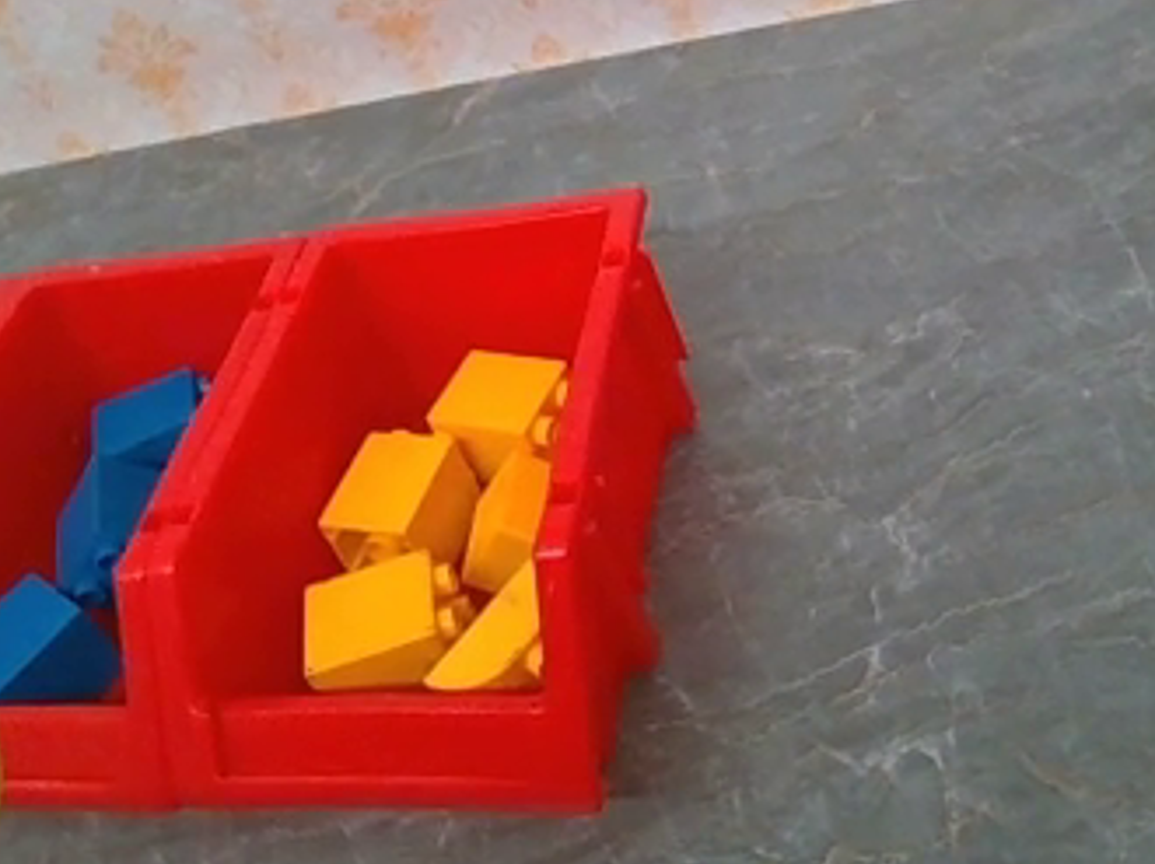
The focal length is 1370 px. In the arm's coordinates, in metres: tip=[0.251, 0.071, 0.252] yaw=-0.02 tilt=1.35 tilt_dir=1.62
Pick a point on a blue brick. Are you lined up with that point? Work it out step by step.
Blue brick: pixel (29, 652)
Going straight down, the gripper lands: below the picture
Error right in the picture ~ -0.268 m
Error up in the picture ~ 0.193 m
Picture right, in the arm's axes = (cos(yaw), sin(yaw)) = (cos(-0.02), sin(-0.02)) = (1.000, -0.020)
Picture up, in the arm's axes = (-sin(yaw), cos(yaw)) = (0.020, 1.000)
Move = error right * picture right + error up * picture up = -0.268 * (1.000, -0.020) + 0.193 * (0.020, 1.000) = (-0.264, 0.198) m
New position = tip + move = (0.251, 0.071) + (-0.264, 0.198) = (-0.013, 0.269) m
Distance to move = sqrt((-0.264)**2 + 0.198**2) = 0.330 m
Lined up (within 0.02 m)? 0.330 >= 0.02, so no
